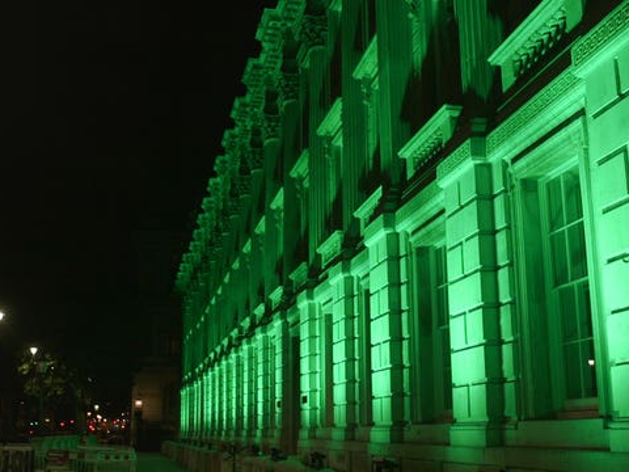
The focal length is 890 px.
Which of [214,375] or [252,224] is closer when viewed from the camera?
[252,224]

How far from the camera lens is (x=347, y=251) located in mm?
20194

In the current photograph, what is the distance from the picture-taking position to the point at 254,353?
3593 cm

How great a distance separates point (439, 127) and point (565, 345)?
4.86 meters

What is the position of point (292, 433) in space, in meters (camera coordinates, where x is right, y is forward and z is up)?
(-0.68, 28.01, -6.22)

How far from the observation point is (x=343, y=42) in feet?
74.7

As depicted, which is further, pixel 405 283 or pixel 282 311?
pixel 282 311

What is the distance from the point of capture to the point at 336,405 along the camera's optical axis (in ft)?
69.3

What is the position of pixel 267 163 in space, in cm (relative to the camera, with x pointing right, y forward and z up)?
(-187, 3555, 292)

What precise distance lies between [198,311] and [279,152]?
3559 cm

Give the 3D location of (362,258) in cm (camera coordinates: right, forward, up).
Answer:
(103, 1914, -49)

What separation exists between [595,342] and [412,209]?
6306mm

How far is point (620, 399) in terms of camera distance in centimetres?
832

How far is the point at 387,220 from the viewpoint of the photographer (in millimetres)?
16545

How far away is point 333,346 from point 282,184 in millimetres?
11304

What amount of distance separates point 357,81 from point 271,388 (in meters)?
13.7

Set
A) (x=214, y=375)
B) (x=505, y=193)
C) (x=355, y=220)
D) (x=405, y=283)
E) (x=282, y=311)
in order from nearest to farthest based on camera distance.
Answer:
(x=505, y=193) < (x=405, y=283) < (x=355, y=220) < (x=282, y=311) < (x=214, y=375)

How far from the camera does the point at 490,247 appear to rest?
39.3 ft

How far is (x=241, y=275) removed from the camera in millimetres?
42169

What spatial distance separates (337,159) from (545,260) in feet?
43.1

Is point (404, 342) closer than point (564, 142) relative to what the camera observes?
No

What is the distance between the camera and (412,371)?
15.8 m

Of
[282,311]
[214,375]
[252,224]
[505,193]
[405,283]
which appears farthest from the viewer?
[214,375]
